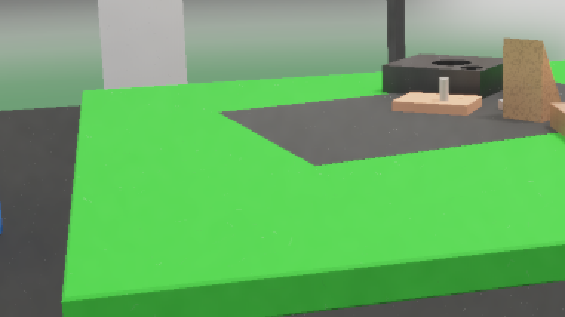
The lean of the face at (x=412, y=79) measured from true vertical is 0 degrees.
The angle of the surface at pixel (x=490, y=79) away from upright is 0 degrees.
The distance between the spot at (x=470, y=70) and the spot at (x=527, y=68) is 6 inches.
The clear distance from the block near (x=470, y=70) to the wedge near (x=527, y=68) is 3 inches.
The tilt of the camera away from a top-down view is 76 degrees.
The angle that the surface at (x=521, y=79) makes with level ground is 90 degrees.
